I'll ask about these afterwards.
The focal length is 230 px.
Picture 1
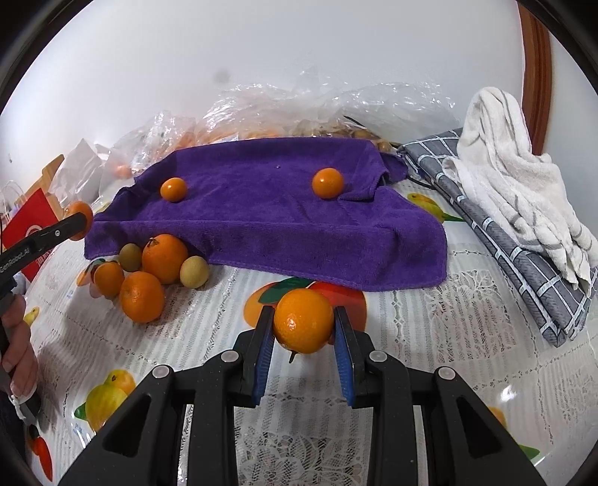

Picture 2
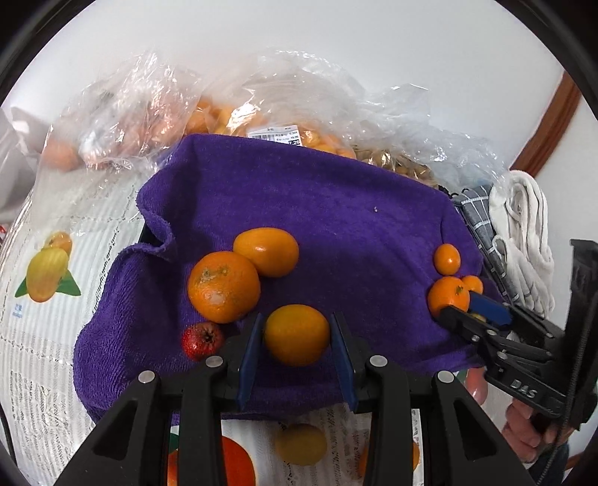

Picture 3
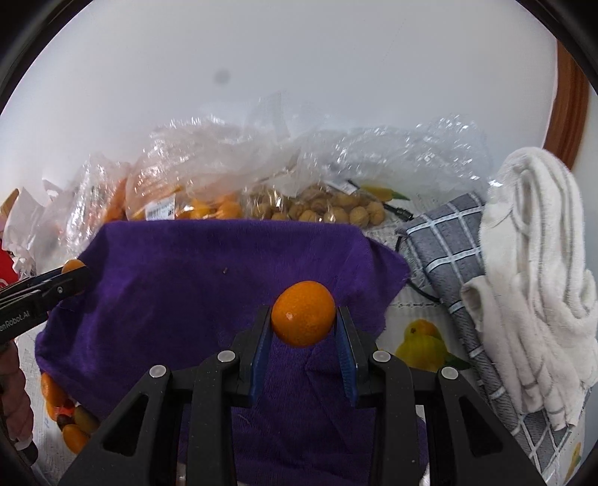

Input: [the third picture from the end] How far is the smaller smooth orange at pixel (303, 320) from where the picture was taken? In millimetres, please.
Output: 98 mm
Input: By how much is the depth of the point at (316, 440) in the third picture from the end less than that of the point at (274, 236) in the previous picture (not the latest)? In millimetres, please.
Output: 48 mm
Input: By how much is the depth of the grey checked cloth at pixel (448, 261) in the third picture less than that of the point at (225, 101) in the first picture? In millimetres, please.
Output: 163 mm
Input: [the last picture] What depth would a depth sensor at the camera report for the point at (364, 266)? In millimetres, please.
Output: 180 mm
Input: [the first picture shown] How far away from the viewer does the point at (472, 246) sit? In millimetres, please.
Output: 180 mm
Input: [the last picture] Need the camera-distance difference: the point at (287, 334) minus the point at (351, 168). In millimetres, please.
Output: -82 mm
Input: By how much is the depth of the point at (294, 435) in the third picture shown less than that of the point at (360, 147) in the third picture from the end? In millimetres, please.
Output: 159 mm
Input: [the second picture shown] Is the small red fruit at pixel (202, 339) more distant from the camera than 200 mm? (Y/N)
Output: N
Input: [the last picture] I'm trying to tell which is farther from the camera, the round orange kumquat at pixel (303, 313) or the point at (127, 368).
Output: the point at (127, 368)
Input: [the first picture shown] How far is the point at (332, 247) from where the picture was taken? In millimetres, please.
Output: 154 mm
